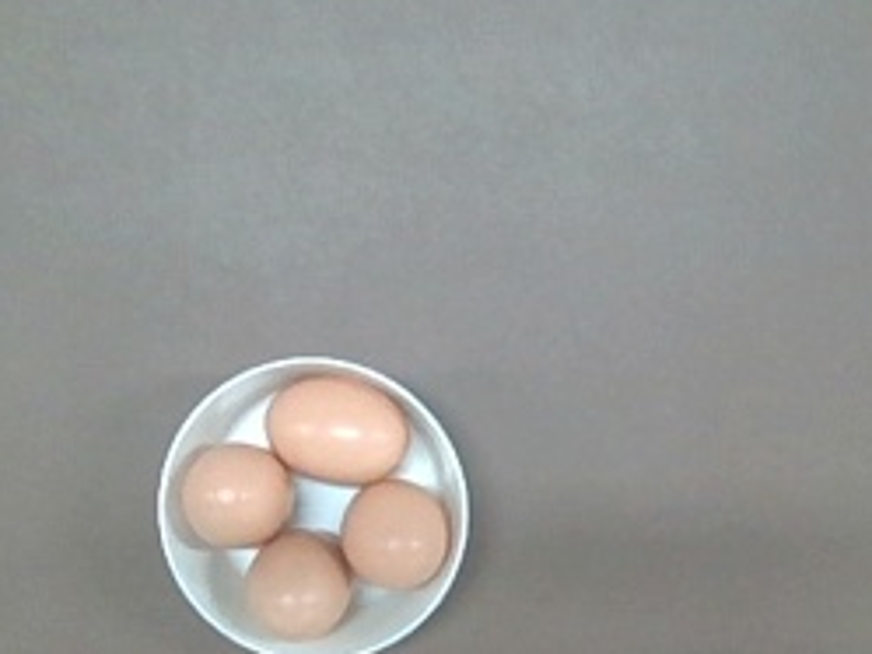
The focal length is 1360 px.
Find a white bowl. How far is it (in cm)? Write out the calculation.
Pixel: (211, 575)
Edge pixels: (159, 510), (467, 510)
Apparent span = 467 - 159 = 308 px
Real span ≈ 12.1 cm
Depth = focal length × real span / apparent span = 1360 × 12.1 / 308 = 53.4 cm
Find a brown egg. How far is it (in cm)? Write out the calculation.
Pixel: (397, 522)
Edge pixels: (349, 516), (446, 555)
Apparent span = √((446 - 349)² + (555 - 516)²) = 105 px
Real span ≈ 4.1 cm
Depth = focal length × real span / apparent span = 1360 × 4.1 / 105 = 53.1 cm
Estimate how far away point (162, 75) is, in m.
0.538
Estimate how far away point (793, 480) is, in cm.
56.0
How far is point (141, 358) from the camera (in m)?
0.557
